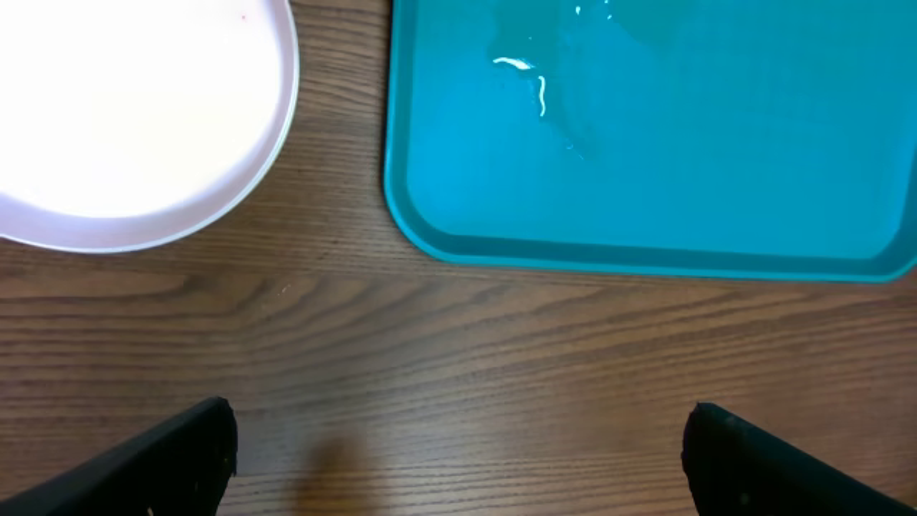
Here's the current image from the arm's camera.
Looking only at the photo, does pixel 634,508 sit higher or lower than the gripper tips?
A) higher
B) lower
B
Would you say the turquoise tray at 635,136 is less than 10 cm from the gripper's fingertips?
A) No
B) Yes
A
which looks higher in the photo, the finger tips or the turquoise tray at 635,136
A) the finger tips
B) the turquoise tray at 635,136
B
